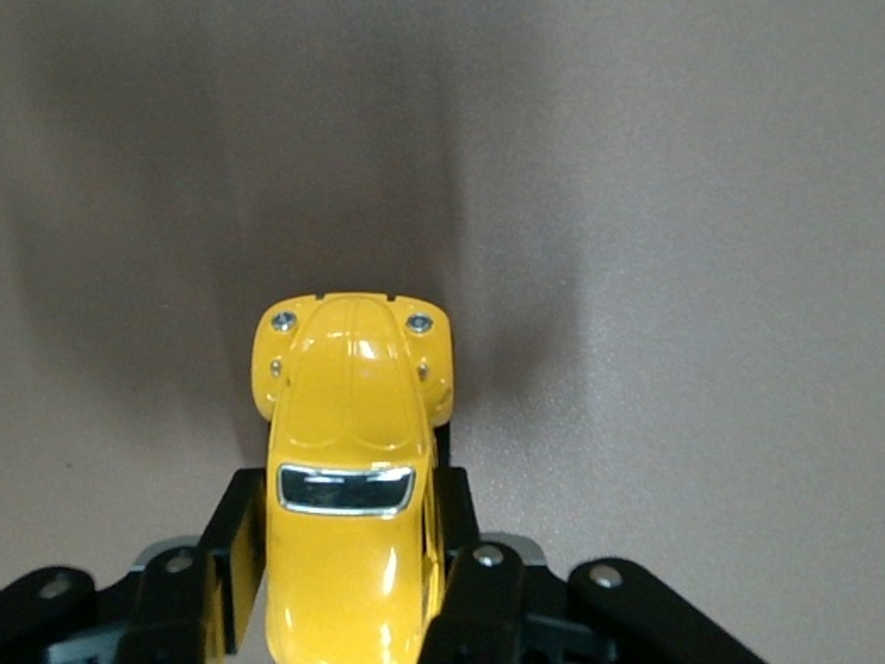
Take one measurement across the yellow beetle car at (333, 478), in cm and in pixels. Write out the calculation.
Actual size ≈ 3.4 cm
Edge pixels: (267, 478), (432, 478)
Size in the image = 432 - 267 = 165 px
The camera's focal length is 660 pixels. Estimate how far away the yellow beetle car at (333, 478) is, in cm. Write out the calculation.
Distance from the camera = focal length × actual size / size in the image = 660 × 3.4 / 165 = 13.6 cm
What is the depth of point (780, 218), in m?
0.159
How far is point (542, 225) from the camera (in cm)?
16.2
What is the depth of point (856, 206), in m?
0.157
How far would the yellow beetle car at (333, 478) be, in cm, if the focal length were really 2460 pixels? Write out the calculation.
Distance from the camera = focal length × actual size / size in the image = 2460 × 3.4 / 165 = 50.7 cm
